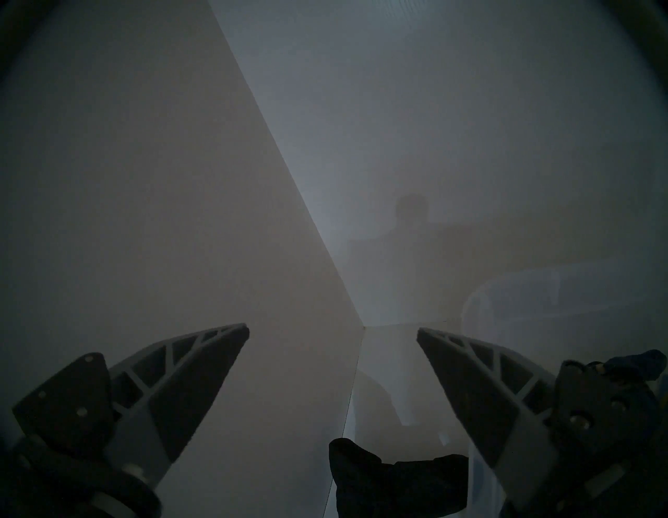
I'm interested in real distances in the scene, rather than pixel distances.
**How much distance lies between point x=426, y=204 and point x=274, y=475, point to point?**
Approx. 34.9 cm.

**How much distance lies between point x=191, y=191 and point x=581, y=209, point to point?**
Approx. 43.6 cm.

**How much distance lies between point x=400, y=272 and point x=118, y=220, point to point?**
Approx. 35.6 cm.

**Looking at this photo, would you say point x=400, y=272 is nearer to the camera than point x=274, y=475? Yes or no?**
No.

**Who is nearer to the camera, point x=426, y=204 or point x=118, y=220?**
Point x=118, y=220.

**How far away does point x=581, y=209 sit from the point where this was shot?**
Approx. 26.8 cm.

